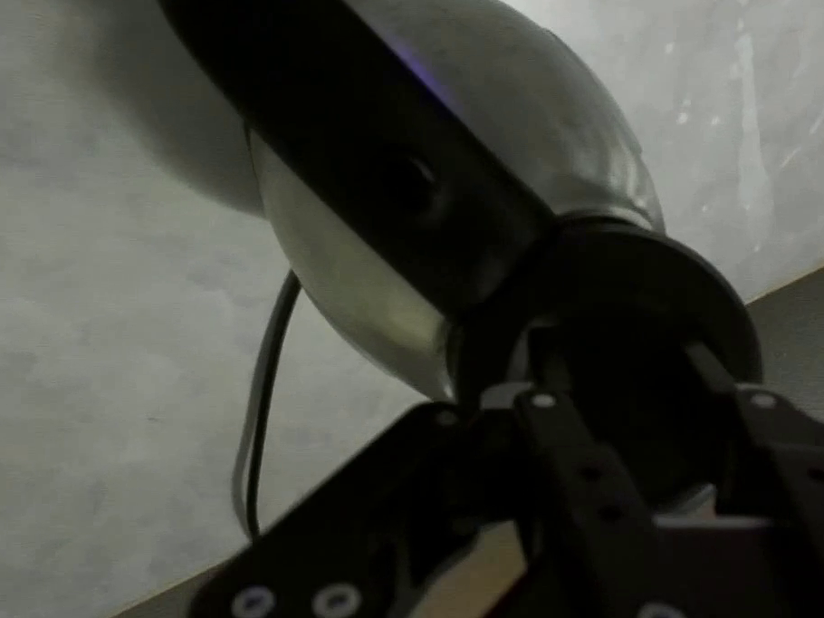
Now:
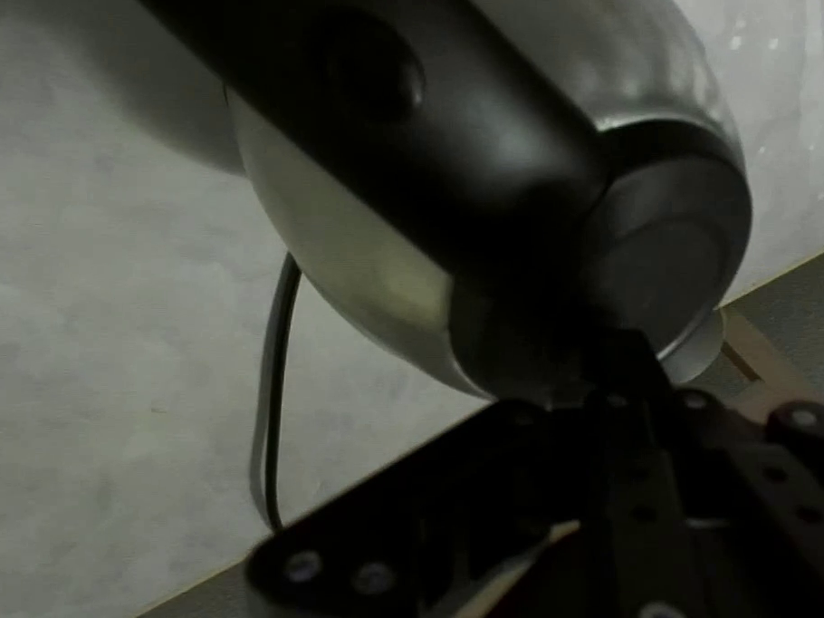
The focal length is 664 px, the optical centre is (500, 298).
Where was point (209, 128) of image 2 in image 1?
[226, 172]
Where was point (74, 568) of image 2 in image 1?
[60, 566]
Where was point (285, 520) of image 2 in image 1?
[261, 527]
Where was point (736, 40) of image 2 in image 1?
[683, 116]
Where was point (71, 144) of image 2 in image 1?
[106, 182]
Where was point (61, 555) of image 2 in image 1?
[49, 553]
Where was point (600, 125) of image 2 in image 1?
[557, 211]
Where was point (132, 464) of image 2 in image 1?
[126, 468]
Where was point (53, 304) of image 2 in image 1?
[72, 319]
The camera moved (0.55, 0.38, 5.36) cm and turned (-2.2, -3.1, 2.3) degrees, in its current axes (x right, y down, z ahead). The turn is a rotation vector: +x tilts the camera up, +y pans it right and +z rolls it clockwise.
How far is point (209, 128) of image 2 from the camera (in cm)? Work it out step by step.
Match in image 1: (226, 172)
Lens distortion: small
With the camera's turn undone = (226, 172) rotated by (2.2, 3.1, -2.3) degrees = (260, 159)
Shift in x = 260 - 209 = 51 px
Pixels from centre = 260 - 500 = -240 px
Depth = (focal length * move right - pixels from centre * move ahead) / shift = (664 * 0.55 - (-240) * 5.36) / 51 = (365.2 - (-1286.4)) / 51 = 1651.6 / 51 = 32.4 cm
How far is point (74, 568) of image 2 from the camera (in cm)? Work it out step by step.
Match in image 1: (60, 566)
Lens distortion: small
With the camera's turn undone = (60, 566) rotated by (2.2, 3.1, -2.3) degrees = (126, 544)
Shift in x = 126 - 74 = 52 px
Pixels from centre = 126 - 500 = -374 px
Depth = (focal length * move right - pixels from centre * move ahead) / shift = (664 * 0.55 - (-374) * 5.36) / 52 = (365.2 - (-2004.64)) / 52 = 2369.84 / 52 = 45.6 cm
